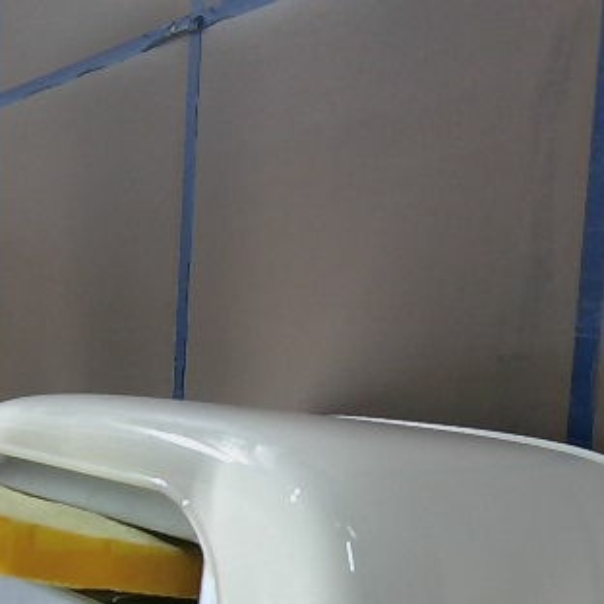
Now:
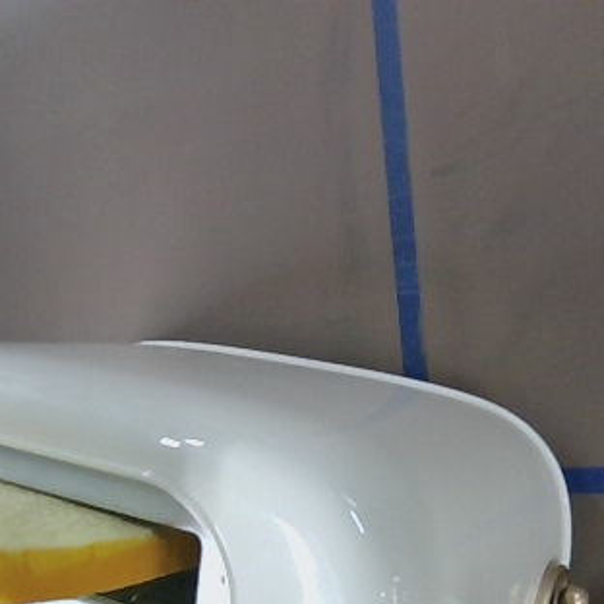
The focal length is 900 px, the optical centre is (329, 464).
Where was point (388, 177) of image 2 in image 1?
[587, 208]
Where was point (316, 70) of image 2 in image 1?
[533, 89]
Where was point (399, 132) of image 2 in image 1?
out of view
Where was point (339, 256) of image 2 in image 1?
[523, 287]
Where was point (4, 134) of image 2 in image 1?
[242, 136]
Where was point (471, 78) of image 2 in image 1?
out of view
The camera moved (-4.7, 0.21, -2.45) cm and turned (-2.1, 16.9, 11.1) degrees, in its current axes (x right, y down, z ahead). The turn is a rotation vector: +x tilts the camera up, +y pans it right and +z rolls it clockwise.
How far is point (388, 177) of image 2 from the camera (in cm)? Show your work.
Match in image 1: (587, 208)
Lens distortion: small
With the camera's turn undone = (587, 208) rotated by (2.1, -16.9, -11.1) degrees = (262, 162)
Parallax in x = 262 - 388 = -126 px
Pixels from centre = 262 - 329 = -67 px
Depth = (focal length * move right - pixels from centre * move ahead) / parallax = (900 * (-4.7) - (-67) * (-2.45)) / (-126) = (-4230 - 164.15) / (-126) = -4394.15 / (-126) = 34.9 cm
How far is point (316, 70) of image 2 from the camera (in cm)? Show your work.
Match in image 1: (533, 89)
Lens distortion: small
With the camera's turn undone = (533, 89) rotated by (2.1, -16.9, -11.1) degrees = (187, 47)
Parallax in x = 187 - 316 = -129 px
Pixels from centre = 187 - 329 = -142 px
Depth = (focal length * move right - pixels from centre * move ahead) / parallax = (900 * (-4.7) - (-142) * (-2.45)) / (-129) = (-4230 - 347.9) / (-129) = -4577.9 / (-129) = 35.5 cm
